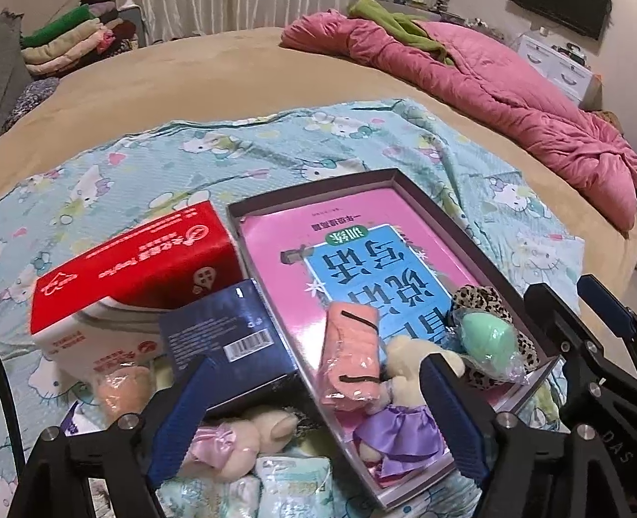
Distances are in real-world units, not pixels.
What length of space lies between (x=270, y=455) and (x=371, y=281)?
0.182m

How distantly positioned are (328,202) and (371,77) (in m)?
0.614

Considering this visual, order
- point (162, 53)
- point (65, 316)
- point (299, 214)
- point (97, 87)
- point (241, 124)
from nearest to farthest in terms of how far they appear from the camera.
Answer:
1. point (65, 316)
2. point (299, 214)
3. point (241, 124)
4. point (97, 87)
5. point (162, 53)

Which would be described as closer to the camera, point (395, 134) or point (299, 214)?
point (299, 214)

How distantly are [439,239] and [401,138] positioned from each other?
255 mm

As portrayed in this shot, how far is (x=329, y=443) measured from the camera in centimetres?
19.8

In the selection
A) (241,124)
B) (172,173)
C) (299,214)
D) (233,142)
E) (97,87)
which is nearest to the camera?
(299,214)

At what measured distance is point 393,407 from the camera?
0.600ft

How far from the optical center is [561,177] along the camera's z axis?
53.0cm

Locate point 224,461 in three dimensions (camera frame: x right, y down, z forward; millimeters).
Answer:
(-55, 117, 143)

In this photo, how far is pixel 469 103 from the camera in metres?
0.634

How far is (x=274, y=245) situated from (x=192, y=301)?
12.0 centimetres

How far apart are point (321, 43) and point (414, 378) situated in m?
1.067

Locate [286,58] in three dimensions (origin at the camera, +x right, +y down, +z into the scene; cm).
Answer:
(-10.2, -65.2, 83.2)

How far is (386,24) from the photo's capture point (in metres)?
0.787

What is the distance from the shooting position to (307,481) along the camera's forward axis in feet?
0.507

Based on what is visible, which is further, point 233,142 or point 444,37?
point 444,37

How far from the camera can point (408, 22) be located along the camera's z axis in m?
0.847

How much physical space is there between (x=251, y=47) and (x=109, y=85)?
1.802 ft

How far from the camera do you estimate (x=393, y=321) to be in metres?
0.263

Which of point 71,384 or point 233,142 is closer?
point 71,384

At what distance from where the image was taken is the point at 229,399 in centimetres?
15.7

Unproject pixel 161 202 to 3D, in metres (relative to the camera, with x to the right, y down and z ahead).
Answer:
(-0.203, -0.076, 0.353)
